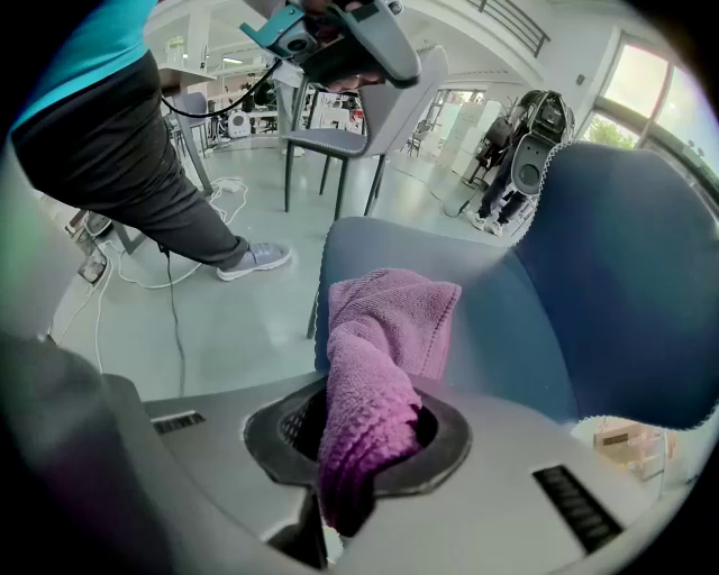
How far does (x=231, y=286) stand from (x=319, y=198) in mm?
775

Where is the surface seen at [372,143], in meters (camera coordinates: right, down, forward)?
(0.034, -0.431, 0.428)

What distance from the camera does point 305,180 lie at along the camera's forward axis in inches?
45.35

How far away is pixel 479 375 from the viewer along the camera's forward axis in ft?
0.457

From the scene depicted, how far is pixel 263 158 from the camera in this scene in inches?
52.56

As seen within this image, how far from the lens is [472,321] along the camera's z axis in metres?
0.173

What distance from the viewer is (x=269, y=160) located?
4.361 feet

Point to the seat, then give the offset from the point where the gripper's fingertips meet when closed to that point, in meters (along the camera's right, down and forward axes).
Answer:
(493,304), offset (0.187, -0.025, 0.088)

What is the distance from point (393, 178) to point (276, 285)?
1617mm

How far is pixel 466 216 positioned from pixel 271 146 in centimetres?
245.2

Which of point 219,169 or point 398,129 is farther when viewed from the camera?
point 219,169

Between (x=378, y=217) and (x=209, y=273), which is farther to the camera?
(x=378, y=217)

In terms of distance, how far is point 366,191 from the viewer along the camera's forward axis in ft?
4.043

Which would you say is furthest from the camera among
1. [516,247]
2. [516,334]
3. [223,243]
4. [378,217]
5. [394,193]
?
[394,193]

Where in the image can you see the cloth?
(376, 372)

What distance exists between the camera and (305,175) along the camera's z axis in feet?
3.924

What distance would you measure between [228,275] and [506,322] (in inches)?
31.26

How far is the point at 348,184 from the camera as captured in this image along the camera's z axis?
124.0cm

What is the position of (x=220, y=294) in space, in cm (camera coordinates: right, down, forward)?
(-53.2, 4.0, 53.2)
